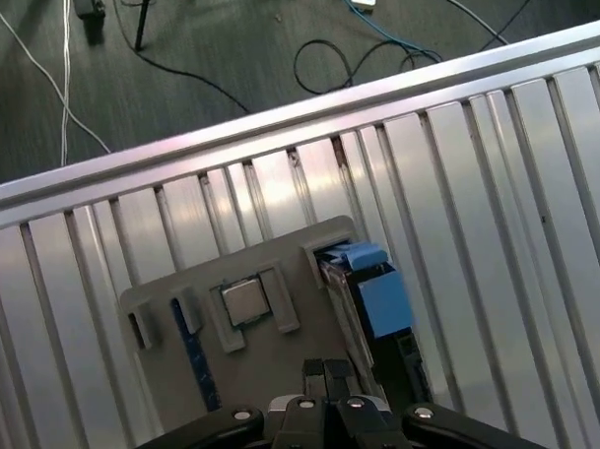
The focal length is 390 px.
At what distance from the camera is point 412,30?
120.4cm

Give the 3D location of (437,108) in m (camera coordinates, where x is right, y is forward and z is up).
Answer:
(0.121, 0.344, 0.102)

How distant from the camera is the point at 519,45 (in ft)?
1.13

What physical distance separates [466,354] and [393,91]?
239mm

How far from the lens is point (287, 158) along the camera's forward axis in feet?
1.11

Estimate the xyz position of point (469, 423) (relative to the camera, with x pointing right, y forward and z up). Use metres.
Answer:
(0.046, 0.105, -0.054)

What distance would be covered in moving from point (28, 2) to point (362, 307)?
4.885 feet

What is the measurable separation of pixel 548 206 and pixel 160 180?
0.34 meters

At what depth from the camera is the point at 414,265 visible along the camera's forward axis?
13.44 inches

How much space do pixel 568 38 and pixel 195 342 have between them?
0.42 meters

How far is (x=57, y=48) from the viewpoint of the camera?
3.853 ft

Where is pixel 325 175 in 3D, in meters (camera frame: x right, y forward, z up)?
(0.022, 0.340, 0.042)

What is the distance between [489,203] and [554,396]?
0.586 feet

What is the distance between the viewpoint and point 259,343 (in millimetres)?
324

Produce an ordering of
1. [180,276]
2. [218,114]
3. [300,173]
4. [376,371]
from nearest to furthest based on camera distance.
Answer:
[376,371] → [180,276] → [300,173] → [218,114]

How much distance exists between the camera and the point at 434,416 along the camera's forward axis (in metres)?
0.11

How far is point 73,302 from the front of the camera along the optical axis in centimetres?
33.2

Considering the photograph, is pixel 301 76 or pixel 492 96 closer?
pixel 492 96

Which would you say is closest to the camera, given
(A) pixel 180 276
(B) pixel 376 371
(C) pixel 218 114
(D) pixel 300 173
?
(B) pixel 376 371

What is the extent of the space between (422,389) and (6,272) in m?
0.34

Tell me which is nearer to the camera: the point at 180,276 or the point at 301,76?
the point at 180,276

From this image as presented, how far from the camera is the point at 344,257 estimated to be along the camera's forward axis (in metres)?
0.19

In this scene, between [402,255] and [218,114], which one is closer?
[402,255]
